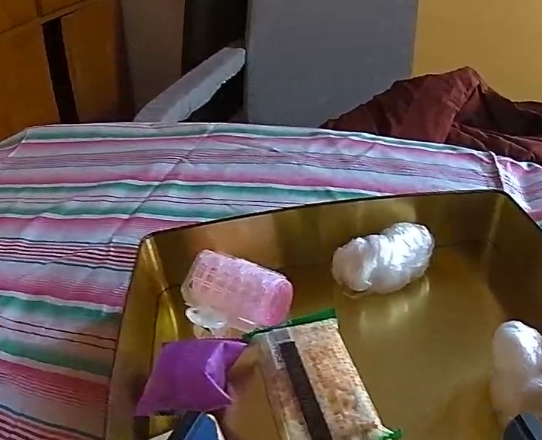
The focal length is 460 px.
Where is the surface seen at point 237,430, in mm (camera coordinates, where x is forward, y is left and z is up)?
(239, 22, -116)

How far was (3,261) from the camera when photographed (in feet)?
1.338

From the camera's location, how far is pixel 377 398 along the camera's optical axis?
0.245m

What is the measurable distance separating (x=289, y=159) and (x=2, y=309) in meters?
0.324

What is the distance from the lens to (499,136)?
0.560 m

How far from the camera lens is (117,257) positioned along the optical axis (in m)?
0.388

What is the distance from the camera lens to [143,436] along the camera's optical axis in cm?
22.9

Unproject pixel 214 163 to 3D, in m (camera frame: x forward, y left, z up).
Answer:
(0.509, 0.063, 0.063)

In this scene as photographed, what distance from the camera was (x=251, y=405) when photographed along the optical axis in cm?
25.3

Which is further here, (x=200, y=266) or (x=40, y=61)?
(x=40, y=61)

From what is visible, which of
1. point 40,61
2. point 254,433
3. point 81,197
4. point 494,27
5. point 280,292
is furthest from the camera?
point 40,61

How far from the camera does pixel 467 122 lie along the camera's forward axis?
0.609 m

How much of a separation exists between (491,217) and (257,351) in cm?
20.8

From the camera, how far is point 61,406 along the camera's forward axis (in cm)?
26.3

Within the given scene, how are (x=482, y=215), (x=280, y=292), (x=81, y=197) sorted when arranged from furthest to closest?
(x=81, y=197) > (x=482, y=215) > (x=280, y=292)

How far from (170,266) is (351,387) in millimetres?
163

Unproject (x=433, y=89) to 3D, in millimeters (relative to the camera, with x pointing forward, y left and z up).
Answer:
(609, -221, 191)

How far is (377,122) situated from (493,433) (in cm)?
47.7

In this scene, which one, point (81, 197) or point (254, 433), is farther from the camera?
point (81, 197)

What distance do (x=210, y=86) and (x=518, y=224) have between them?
0.692 meters

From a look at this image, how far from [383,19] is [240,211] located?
700 mm

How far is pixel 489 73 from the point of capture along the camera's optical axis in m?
0.885

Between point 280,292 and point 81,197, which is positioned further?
point 81,197
